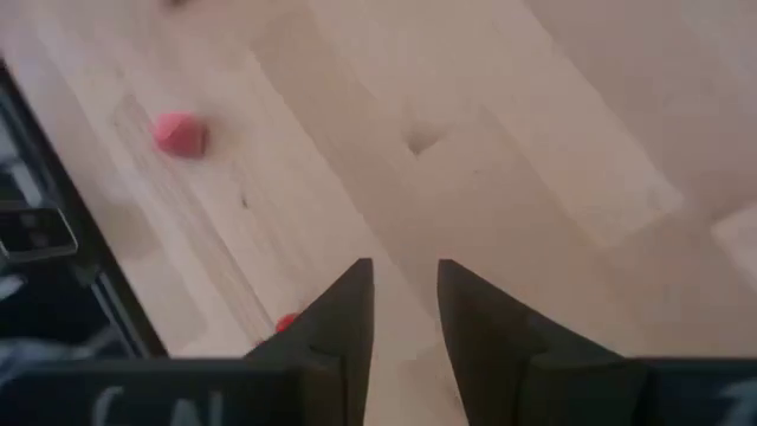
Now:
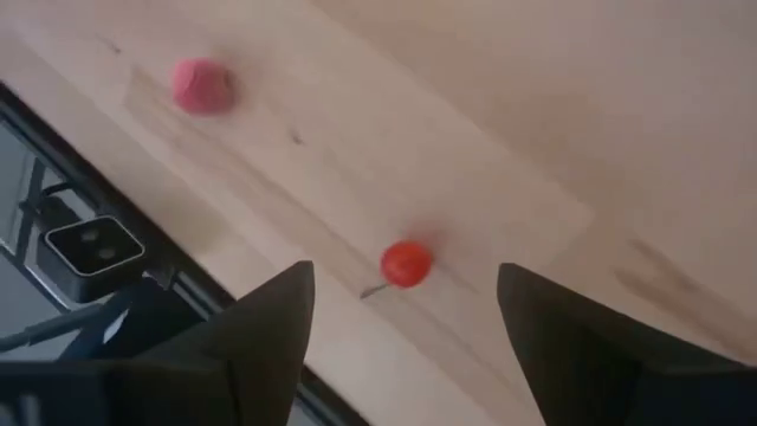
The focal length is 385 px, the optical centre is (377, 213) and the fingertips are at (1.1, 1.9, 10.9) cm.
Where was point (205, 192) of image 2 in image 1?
[152, 214]
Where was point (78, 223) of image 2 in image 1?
[24, 207]
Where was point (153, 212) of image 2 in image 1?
[96, 211]
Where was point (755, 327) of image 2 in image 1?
out of view
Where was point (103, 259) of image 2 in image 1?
[33, 244]
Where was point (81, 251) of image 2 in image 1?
[14, 231]
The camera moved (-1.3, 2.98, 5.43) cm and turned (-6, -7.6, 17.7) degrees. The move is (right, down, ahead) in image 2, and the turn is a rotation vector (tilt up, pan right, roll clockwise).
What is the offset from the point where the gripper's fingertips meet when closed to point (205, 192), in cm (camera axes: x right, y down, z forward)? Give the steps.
In image 1: (152, 214)
Lens distortion: small
With the camera's turn undone = (152, 214) rotated by (6, 7.6, -17.7) degrees = (220, 232)
Disparity in y = 232 - 192 = 40 px
Pixels from centre = 232 - 213 = 19 px
Depth = (focal length × move down - pixels from centre × move ahead) / disparity = (385 × 2.98 - 19 × 5.43) / 40 = (1147.3 - 103.17) / 40 = 1044.13 / 40 = 26.1 cm
Right of the camera = (x - centre x) × depth / focal length = (205 - 377) × 26.1 / 385 = -11.7 cm
Down from the camera = (y - centre y) × depth / focal length = (192 - 213) × 26.1 / 385 = -1.4 cm
From the fingertips = (right, down, depth) - fingertips = (-11.7, -1.4, 26.1) - (1.1, 1.9, 10.9) = (-12.8, -3.3, 15.2) cm
Between the fingers? no
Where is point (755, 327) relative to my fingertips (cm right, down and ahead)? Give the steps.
In image 1: out of view, so can't triangulate
Estimated depth ≈ 15.7 cm
Right of the camera ≈ 15.6 cm
Down from the camera ≈ 4.7 cm
From the fingertips = (right, down, depth) - fingertips = (15.6, 4.7, 15.7) - (1.1, 1.9, 10.9) = (14.5, 2.8, 4.8) cm
Between the fingers? no
